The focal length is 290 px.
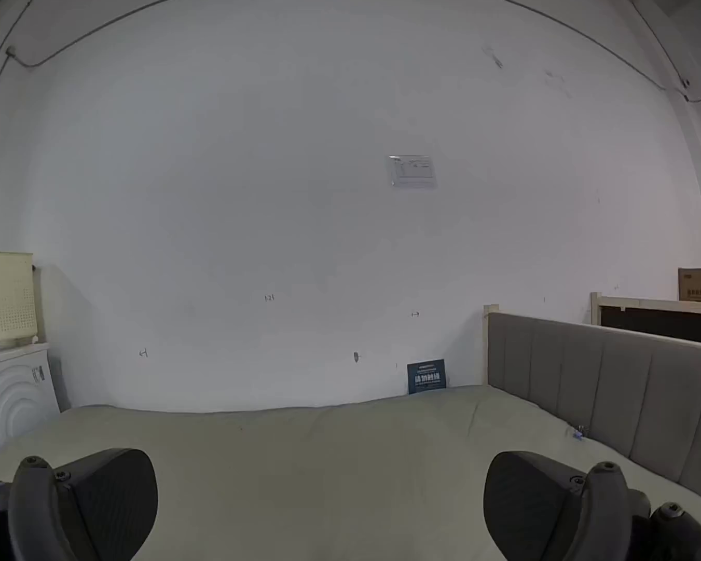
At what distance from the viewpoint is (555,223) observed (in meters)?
1.368

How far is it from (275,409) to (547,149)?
1.981 m

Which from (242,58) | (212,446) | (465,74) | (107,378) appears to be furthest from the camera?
(465,74)

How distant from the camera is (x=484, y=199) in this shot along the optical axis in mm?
1317

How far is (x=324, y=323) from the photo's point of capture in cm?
119.7

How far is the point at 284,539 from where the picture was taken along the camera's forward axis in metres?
0.394

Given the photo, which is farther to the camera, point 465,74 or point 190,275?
point 465,74

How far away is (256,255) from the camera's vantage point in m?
1.177

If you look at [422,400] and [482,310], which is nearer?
[422,400]

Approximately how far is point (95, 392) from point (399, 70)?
2281 mm

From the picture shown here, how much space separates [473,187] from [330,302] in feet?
2.854

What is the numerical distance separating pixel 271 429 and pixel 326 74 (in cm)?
159.1

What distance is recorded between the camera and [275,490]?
0.557 m

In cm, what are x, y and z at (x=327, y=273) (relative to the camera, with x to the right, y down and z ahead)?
(-9.3, -3.0, 120.9)

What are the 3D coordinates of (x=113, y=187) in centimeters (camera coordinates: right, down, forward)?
(-114.8, -49.5, 109.9)

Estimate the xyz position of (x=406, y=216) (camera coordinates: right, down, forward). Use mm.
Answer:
(243, -279, 1262)

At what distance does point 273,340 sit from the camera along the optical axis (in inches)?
45.94

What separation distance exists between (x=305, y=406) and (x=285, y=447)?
38.1 cm

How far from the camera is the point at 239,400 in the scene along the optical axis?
1130 mm

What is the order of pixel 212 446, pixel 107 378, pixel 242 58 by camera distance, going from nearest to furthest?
pixel 212 446 < pixel 107 378 < pixel 242 58

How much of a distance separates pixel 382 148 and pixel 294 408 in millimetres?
1195

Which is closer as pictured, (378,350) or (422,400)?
(422,400)

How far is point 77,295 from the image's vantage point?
3.464 feet
